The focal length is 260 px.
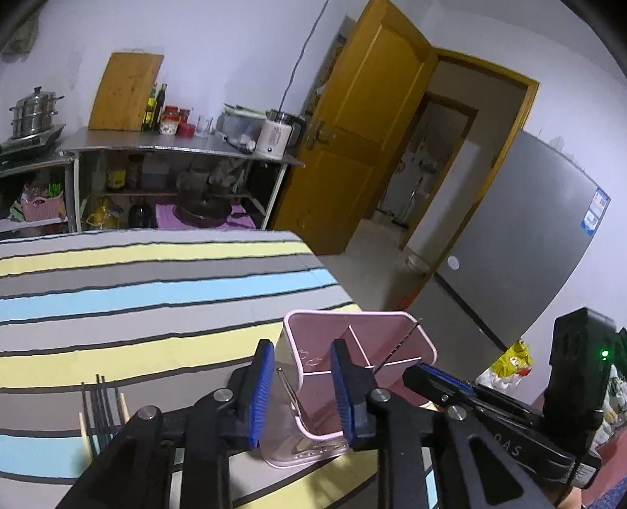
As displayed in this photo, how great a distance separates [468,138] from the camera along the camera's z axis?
2237mm

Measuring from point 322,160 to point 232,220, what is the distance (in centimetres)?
64.1

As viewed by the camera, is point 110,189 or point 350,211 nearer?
point 110,189

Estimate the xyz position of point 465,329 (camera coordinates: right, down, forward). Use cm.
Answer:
(65.3, 30.2, 91.3)

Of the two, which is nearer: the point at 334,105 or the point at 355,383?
the point at 355,383

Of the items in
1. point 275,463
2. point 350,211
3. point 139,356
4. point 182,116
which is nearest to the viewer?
point 275,463

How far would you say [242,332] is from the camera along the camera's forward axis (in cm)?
32.0

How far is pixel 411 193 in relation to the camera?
3764 mm

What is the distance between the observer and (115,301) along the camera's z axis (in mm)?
262

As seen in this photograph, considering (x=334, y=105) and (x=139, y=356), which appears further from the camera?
(x=334, y=105)

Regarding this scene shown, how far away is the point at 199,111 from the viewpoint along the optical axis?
3.850 feet

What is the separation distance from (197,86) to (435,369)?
5.078 feet

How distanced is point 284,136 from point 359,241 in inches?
68.36

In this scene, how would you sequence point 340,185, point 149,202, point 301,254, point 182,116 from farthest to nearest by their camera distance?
point 340,185
point 149,202
point 182,116
point 301,254

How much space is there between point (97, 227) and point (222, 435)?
1383 millimetres

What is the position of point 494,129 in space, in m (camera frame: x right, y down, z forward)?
(1.911, -1.390, 1.956)

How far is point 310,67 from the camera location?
135.0cm

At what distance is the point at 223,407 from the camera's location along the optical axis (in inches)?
2.59

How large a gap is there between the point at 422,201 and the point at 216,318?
3919 mm

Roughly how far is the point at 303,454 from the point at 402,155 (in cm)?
368.9

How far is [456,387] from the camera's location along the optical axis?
0.137 m

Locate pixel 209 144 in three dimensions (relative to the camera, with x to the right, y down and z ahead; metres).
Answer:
(-0.482, -0.532, 1.059)

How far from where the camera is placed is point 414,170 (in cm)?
354.7
